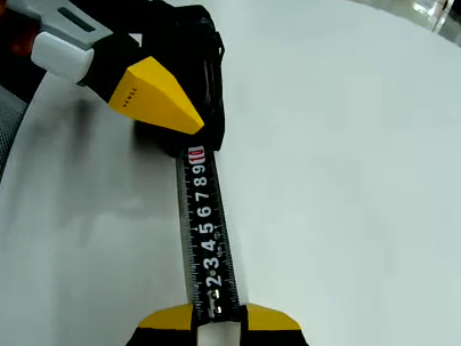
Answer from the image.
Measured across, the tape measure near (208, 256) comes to 2.3 cm.
